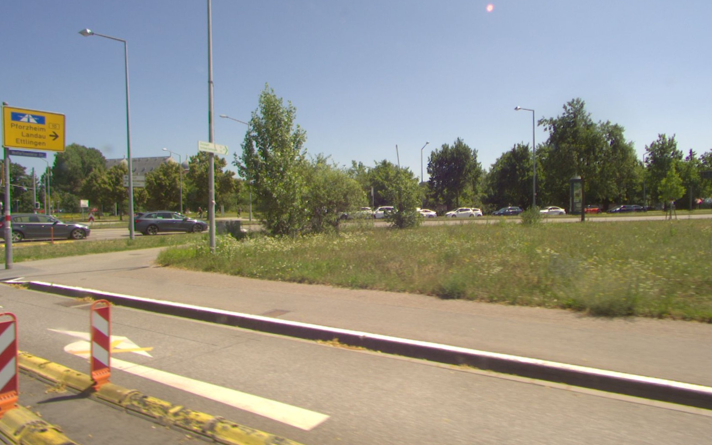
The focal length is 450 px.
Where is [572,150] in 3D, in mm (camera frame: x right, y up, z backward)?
(18186, 5830, -36407)

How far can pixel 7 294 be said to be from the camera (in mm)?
9251

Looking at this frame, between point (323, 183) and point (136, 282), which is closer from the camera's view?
point (136, 282)

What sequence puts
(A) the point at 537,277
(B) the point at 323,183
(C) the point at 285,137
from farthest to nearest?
1. (B) the point at 323,183
2. (C) the point at 285,137
3. (A) the point at 537,277

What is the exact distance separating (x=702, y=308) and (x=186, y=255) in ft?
38.1

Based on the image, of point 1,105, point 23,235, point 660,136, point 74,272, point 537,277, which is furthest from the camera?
point 660,136

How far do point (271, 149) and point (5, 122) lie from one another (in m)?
8.86

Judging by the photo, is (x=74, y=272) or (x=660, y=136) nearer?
(x=74, y=272)

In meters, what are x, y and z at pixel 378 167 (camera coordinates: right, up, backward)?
(3.28, 7.36, -62.35)

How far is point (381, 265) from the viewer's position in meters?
9.22

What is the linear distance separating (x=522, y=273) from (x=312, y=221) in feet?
48.4

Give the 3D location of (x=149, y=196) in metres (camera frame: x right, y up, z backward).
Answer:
(-36.62, 4.54, -82.27)

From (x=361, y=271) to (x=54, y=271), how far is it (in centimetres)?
890

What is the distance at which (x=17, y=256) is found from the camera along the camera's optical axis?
1538cm

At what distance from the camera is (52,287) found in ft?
31.5

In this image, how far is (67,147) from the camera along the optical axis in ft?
46.7

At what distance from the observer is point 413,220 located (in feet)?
87.8

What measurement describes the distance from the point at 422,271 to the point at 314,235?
1121 cm

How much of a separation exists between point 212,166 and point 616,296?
65314 mm

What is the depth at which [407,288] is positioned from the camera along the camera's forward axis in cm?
752

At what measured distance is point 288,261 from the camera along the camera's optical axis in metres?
10.3

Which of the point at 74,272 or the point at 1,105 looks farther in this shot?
the point at 1,105

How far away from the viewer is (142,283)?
30.8ft
